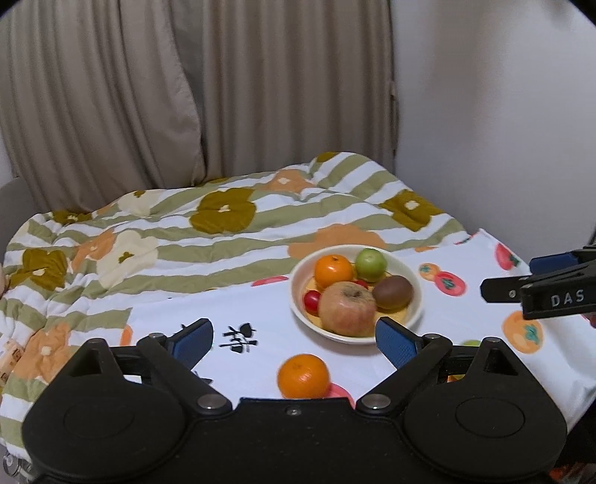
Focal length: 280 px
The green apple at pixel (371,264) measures 5.0 centimetres across.
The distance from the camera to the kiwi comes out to 36.8 centimetres.
